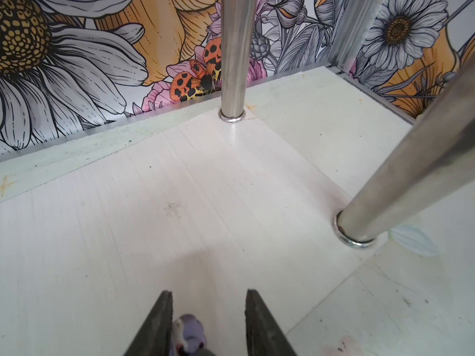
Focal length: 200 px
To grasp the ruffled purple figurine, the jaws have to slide left.
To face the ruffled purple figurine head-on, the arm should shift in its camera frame down.
